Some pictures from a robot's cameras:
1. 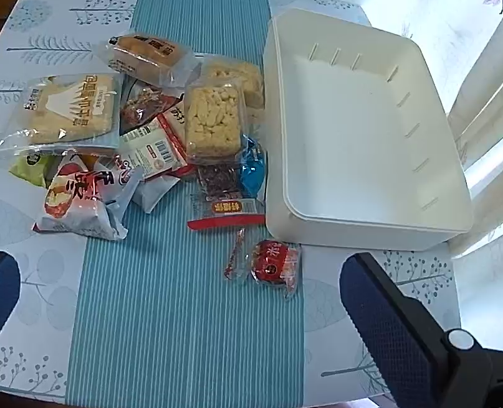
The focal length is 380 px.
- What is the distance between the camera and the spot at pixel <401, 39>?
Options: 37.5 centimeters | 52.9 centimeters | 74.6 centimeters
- 52.9 centimeters
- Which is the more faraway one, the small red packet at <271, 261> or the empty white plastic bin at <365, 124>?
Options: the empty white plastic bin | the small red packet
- the empty white plastic bin
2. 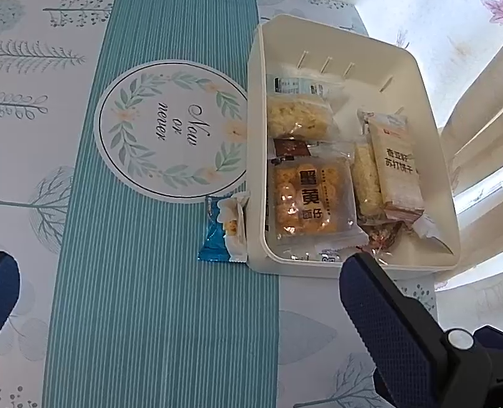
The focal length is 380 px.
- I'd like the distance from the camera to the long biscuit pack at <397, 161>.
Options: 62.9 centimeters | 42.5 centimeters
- 42.5 centimeters
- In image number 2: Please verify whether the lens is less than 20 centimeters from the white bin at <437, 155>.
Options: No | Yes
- No
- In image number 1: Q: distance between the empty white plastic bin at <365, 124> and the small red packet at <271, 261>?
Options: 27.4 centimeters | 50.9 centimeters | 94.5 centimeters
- 27.4 centimeters
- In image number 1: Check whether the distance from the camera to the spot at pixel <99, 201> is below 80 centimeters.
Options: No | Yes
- Yes
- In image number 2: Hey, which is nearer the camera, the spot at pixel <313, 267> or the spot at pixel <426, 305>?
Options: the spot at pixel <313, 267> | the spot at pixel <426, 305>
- the spot at pixel <313, 267>
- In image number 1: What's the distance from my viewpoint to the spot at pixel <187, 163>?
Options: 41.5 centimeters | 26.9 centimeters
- 41.5 centimeters
